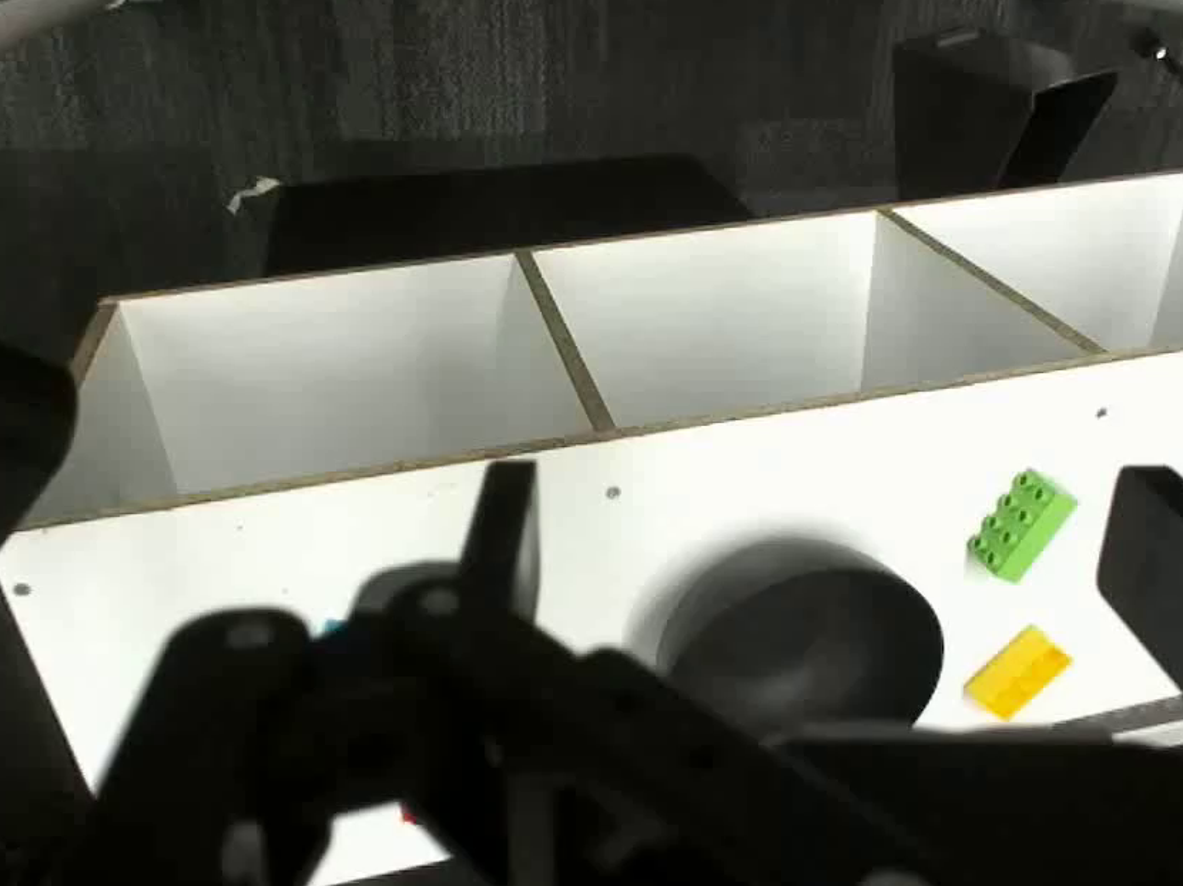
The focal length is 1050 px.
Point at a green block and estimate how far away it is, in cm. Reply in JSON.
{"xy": [1036, 506], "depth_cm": 66.7}
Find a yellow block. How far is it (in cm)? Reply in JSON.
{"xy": [1029, 663], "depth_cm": 74.1}
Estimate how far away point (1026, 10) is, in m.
1.405
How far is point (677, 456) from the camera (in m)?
0.591
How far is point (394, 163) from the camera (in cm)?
131.9
